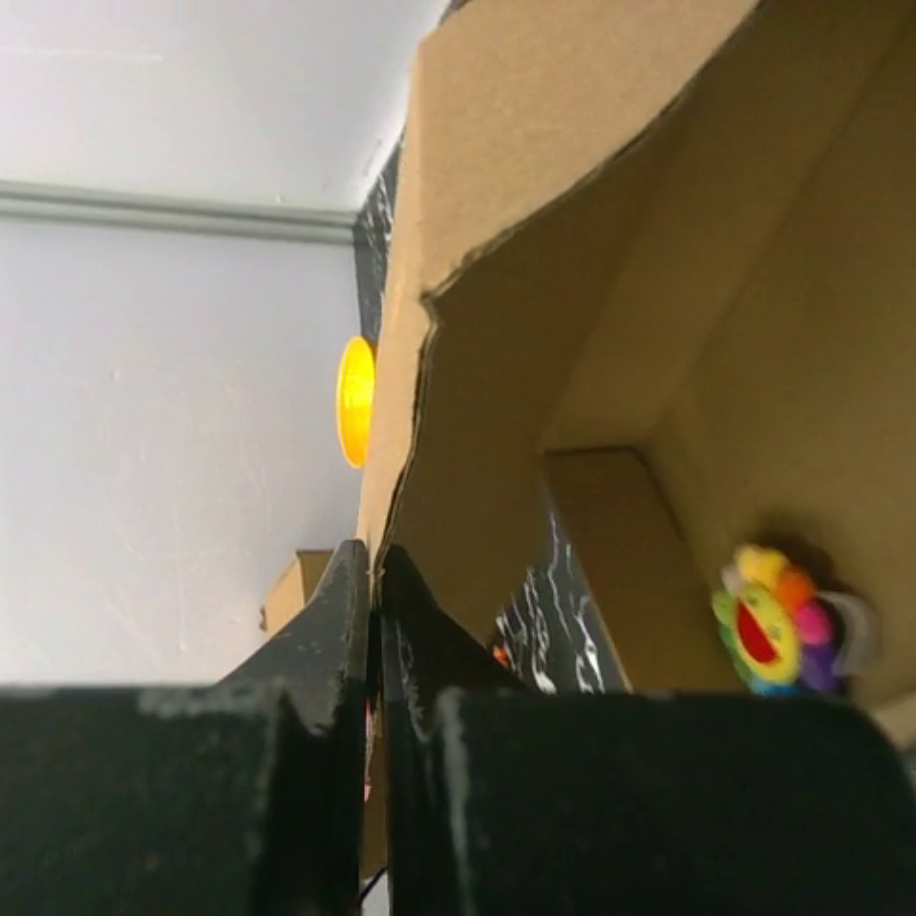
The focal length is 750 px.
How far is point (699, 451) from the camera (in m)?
0.358
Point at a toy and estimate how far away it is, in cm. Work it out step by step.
Position in the image: (792, 638)
Endpoints: (717, 591), (853, 673)
Span in pixels = √((853 − 717)² + (673 − 591)²) = 159 px
Real span ≈ 6.3 cm
Depth = focal length × real span ÷ span in pixels = 750 × 6.3 ÷ 159 = 29.7 cm
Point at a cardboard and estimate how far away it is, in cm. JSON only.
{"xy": [687, 291], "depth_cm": 31.2}
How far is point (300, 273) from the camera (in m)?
0.909
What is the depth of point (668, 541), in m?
0.367
